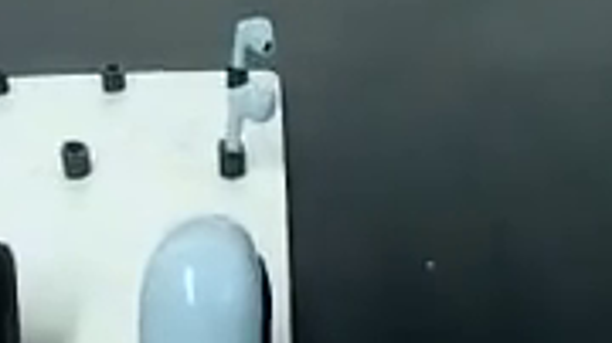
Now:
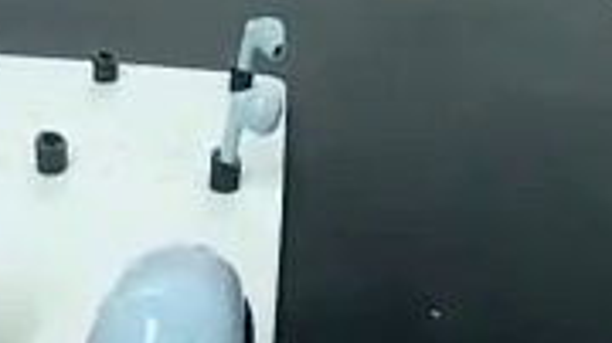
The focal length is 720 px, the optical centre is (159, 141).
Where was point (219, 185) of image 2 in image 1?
[228, 171]
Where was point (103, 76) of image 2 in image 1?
[112, 86]
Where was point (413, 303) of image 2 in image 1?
[409, 256]
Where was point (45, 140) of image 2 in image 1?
[69, 149]
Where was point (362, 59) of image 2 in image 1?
[347, 45]
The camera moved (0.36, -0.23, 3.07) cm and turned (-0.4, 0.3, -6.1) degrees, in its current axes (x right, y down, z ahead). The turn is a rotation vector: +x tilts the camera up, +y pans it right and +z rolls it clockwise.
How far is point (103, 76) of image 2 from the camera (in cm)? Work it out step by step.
Same point in image 1: (112, 86)
Lens distortion: small
With the camera's turn undone = (112, 86) rotated by (0.4, -0.3, 6.1) degrees = (115, 76)
Shift in x = 115 − 103 = 12 px
Pixels from centre = 115 − 159 = -44 px
Depth = (focal length × move right − pixels from centre × move ahead) ÷ shift = (720 × 0.36 − (-44) × 3.07) ÷ 12 = (259.2 − (-135.08)) ÷ 12 = 394.28 ÷ 12 = 32.9 cm
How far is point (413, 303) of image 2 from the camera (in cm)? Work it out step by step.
Same point in image 1: (409, 256)
Lens distortion: too large to triangulate
Depth ≈ 20.2 cm
